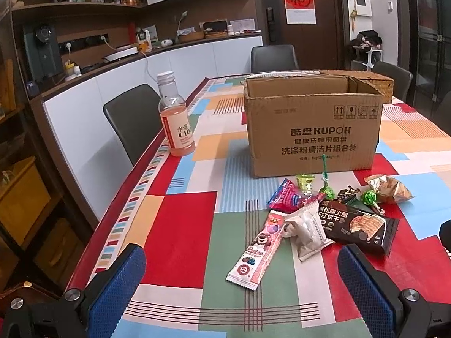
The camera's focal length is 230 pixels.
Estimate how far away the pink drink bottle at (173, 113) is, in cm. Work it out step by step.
Actual size ≈ 6.0 cm
Endpoints: (160, 117), (187, 110)
Apparent size = √((187 − 160)² + (117 − 110)²) = 28 px
Distance = focal length × actual size / apparent size = 230 × 6.0 / 28 = 49.3 cm
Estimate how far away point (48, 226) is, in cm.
83.5
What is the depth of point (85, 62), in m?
1.30
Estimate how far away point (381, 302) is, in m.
0.06
